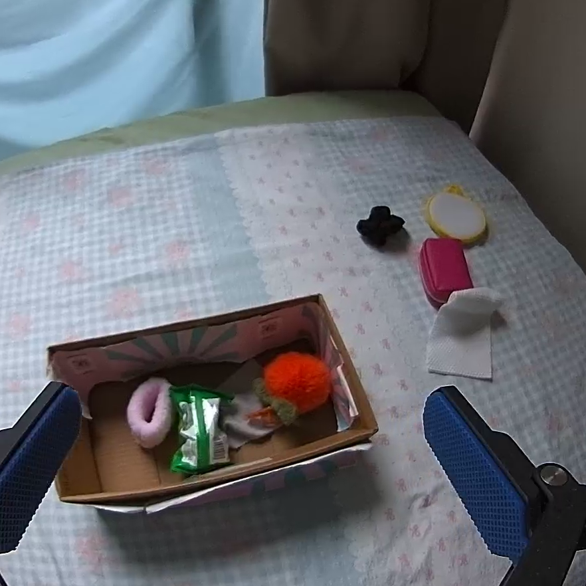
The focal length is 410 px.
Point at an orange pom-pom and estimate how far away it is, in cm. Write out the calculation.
Pixel: (299, 379)
Edge pixels: (270, 362), (328, 398)
Size in the image = √((328 − 270)² + (398 − 362)²) = 68 px
Actual size ≈ 7.6 cm
Distance = focal length × actual size ÷ size in the image = 410 × 7.6 ÷ 68 = 45.8 cm
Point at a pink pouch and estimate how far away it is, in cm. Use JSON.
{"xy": [444, 268], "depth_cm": 53.7}
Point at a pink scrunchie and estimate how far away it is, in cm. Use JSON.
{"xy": [148, 411], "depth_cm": 42.9}
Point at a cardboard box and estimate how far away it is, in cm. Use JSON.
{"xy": [107, 472], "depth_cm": 41.6}
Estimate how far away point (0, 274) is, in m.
0.590
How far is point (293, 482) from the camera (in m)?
0.417
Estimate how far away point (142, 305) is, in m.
0.557
